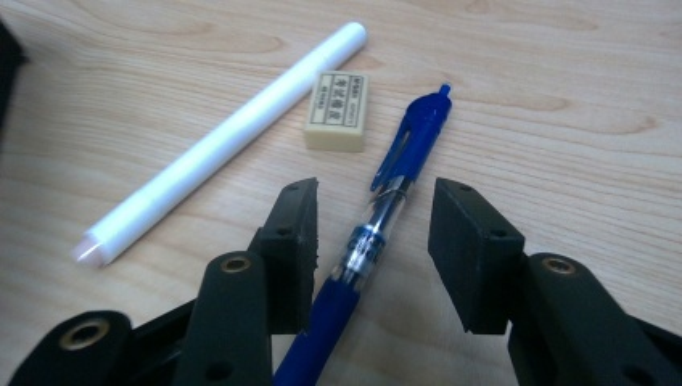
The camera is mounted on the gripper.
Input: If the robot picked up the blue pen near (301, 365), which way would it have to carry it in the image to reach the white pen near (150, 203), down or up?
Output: Up
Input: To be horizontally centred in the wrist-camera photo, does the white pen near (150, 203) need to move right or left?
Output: Right
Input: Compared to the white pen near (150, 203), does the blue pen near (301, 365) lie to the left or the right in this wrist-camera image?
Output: Right
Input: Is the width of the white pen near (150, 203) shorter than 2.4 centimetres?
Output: Yes
